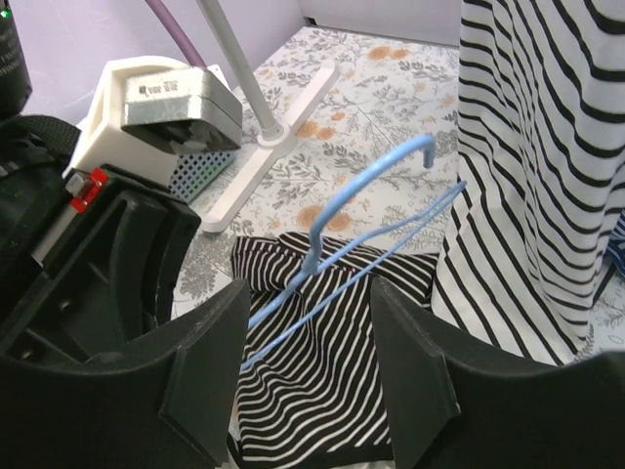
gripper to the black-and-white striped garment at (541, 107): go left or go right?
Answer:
Right.
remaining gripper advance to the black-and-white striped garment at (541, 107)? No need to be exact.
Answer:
0.11 meters.
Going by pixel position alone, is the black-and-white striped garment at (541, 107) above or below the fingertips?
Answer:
Above.
